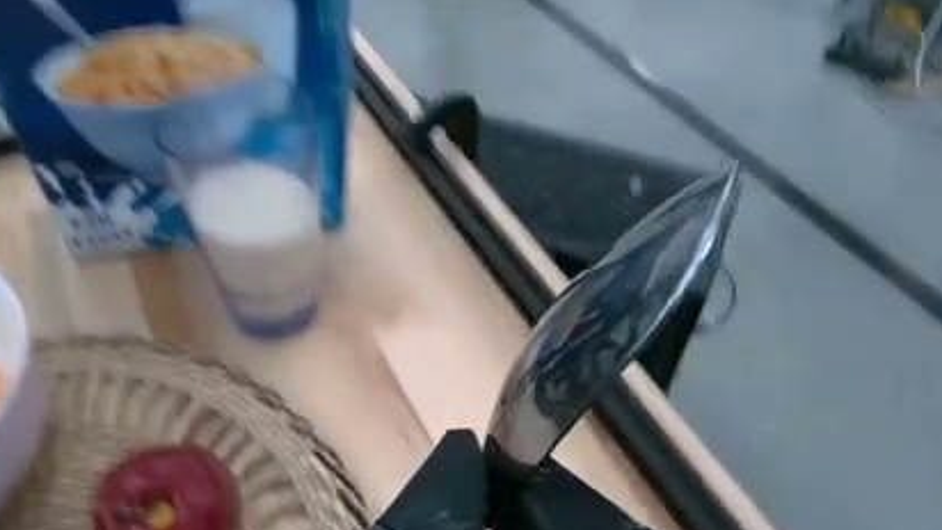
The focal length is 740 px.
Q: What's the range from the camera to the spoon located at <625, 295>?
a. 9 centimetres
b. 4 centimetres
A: a. 9 centimetres
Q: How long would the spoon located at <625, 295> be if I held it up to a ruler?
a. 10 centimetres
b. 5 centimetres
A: b. 5 centimetres
